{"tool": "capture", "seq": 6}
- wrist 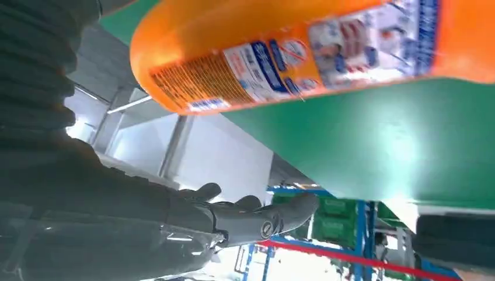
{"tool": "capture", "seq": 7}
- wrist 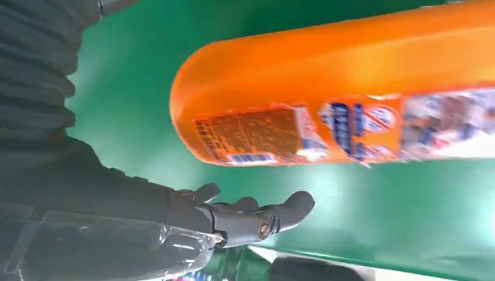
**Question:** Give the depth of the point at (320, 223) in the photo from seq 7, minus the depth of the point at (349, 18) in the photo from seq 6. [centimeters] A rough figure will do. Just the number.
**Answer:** 31

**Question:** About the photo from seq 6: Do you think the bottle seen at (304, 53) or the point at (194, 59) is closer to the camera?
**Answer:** bottle seen at (304, 53)

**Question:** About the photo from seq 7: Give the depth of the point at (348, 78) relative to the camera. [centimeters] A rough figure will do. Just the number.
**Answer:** 12

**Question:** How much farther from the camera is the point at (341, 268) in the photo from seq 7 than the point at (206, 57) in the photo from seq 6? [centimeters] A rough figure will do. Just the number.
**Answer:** 56

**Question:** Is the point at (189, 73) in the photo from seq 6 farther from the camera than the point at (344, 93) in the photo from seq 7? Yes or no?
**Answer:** Yes.

